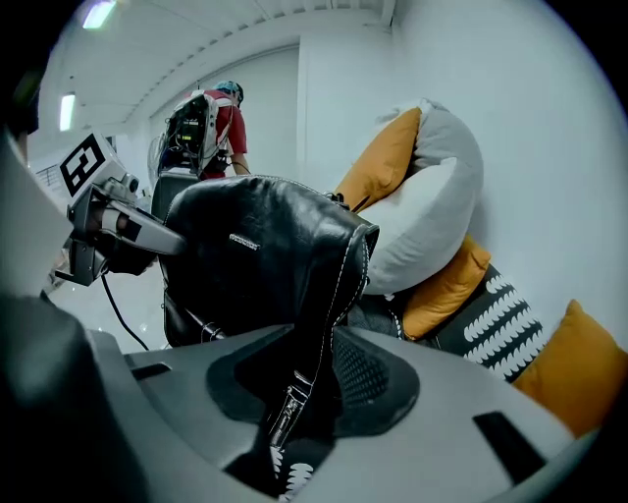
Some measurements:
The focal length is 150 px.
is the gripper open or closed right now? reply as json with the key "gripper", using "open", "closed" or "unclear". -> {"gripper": "unclear"}
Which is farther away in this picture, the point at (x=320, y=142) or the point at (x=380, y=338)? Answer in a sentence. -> Seen from the camera, of the point at (x=320, y=142) and the point at (x=380, y=338) the further one is the point at (x=320, y=142).
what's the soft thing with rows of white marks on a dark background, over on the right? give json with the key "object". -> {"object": "cushion"}
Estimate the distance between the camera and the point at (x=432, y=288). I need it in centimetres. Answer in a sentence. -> Looking through the camera, the point at (x=432, y=288) is about 35.8 cm away.
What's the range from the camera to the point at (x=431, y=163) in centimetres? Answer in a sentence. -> From where the picture was taken, the point at (x=431, y=163) is about 24.0 cm away.
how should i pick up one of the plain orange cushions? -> squeeze it gently around the middle or by an edge, since it's soft and will squash into the grip.
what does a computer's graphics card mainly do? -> renders images for the display
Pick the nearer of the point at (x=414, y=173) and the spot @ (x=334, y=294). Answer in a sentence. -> Of the two, the point at (x=414, y=173) and the spot @ (x=334, y=294), the one nearest the camera is the spot @ (x=334, y=294).
